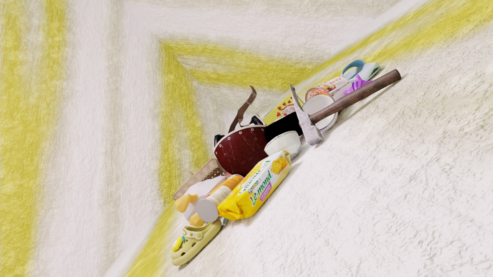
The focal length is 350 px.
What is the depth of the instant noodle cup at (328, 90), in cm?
114.9
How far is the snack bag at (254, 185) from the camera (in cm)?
100.6
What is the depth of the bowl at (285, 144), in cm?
108.9
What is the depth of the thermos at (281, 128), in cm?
122.9
